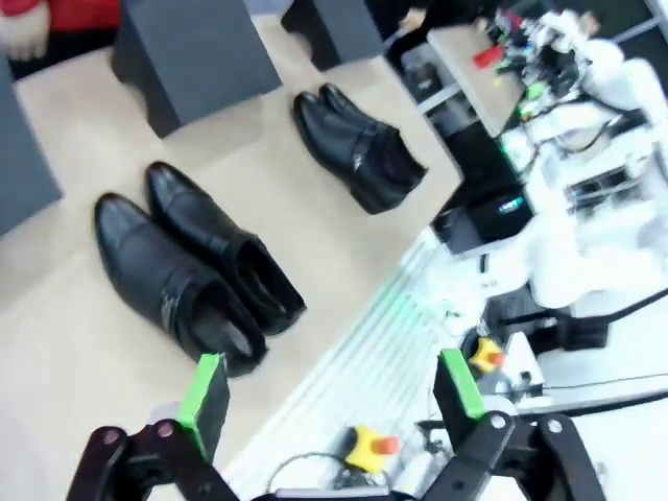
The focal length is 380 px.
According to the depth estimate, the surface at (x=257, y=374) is 20 in from the camera.
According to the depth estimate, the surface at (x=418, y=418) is 35 in from the camera.
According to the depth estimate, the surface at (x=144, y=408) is 15 in from the camera.
